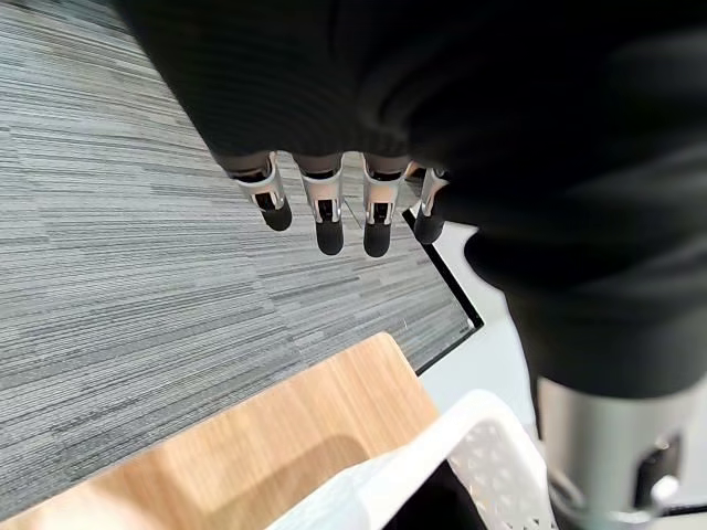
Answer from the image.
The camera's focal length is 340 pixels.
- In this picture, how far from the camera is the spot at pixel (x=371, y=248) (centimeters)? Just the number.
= 18.4
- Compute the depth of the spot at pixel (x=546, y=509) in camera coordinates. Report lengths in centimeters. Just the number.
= 17.5
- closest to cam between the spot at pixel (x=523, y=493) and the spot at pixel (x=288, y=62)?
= spot at pixel (x=288, y=62)
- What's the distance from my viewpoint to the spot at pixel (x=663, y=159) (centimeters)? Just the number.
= 4.5
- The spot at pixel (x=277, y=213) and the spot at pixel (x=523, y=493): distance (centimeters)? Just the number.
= 18.9
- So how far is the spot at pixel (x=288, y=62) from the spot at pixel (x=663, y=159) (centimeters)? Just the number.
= 5.8
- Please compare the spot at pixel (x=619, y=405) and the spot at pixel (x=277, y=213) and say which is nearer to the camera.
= spot at pixel (x=619, y=405)
